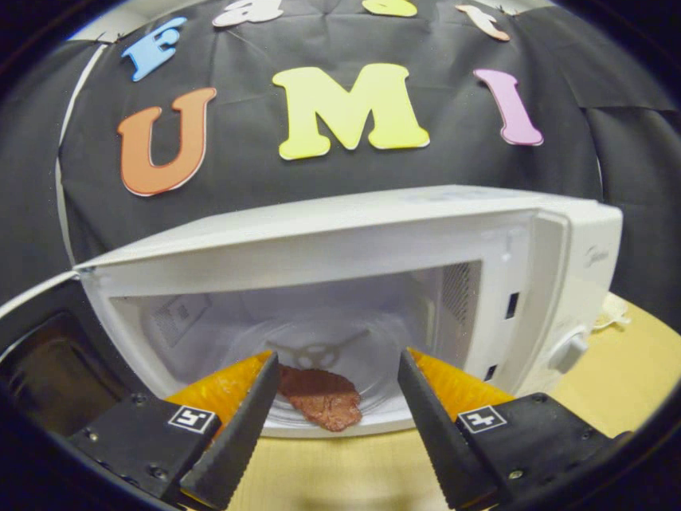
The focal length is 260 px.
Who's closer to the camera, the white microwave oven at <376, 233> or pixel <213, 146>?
the white microwave oven at <376, 233>
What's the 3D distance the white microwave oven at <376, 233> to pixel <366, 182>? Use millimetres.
495 mm
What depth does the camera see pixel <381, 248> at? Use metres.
0.121 m
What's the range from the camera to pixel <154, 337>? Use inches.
7.0 in
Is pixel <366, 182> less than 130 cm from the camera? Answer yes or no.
yes
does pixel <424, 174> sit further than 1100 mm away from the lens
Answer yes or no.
no
